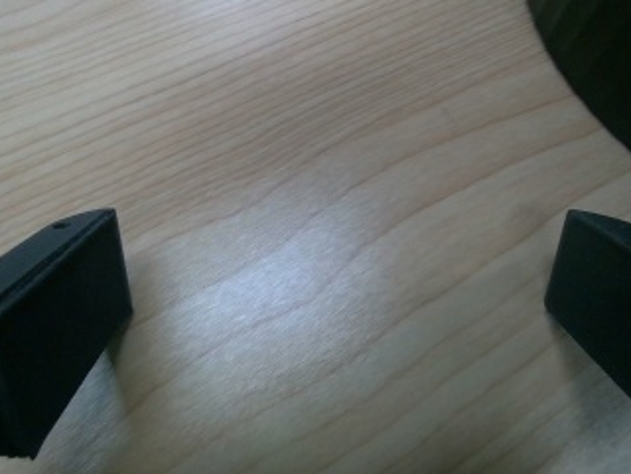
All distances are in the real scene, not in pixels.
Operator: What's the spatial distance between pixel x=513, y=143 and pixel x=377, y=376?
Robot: 2.8 inches
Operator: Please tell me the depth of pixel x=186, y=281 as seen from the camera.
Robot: 3.8 inches
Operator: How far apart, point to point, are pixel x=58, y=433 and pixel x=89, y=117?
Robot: 3.1 inches
